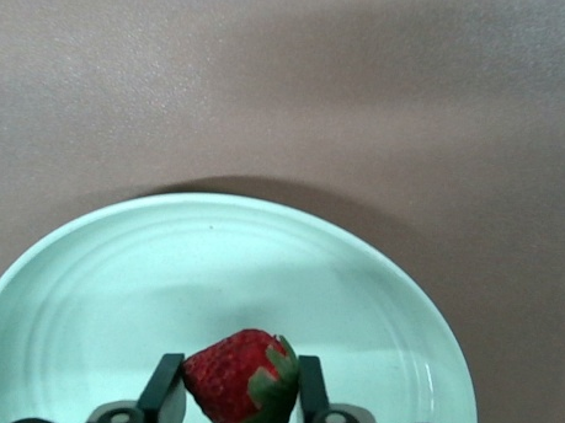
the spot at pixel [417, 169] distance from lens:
18 centimetres.
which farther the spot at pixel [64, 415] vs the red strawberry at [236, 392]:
The spot at pixel [64, 415].
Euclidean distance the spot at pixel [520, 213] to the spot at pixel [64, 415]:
21 centimetres.
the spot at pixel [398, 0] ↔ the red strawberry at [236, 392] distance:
13 centimetres.
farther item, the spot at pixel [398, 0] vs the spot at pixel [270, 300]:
The spot at pixel [270, 300].
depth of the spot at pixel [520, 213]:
18 centimetres.
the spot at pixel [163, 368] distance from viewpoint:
15 centimetres.
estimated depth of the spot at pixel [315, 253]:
18 centimetres.
